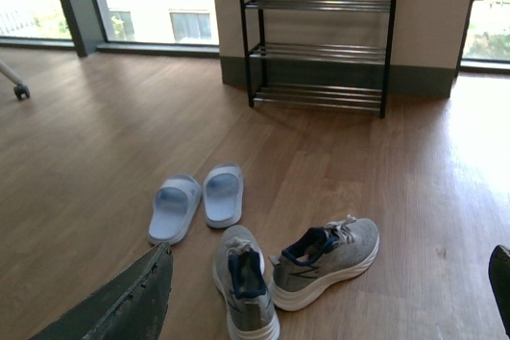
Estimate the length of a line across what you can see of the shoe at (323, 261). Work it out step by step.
Real size ≈ 10.5 cm
Endpoints: (306, 233), (335, 281)
Size in pixels = √((335 − 306)² + (281 − 233)²) = 56 px
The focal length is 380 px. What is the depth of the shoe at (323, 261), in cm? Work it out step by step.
Depth = focal length × real size ÷ size in pixels = 380 × 10.5 ÷ 56 = 71.2 cm
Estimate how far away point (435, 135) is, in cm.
119.6
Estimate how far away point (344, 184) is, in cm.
98.3
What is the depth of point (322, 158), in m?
1.085
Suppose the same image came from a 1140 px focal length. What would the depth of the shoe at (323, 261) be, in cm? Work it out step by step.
Depth = focal length × real size ÷ size in pixels = 1140 × 10.5 ÷ 56 = 213.8 cm
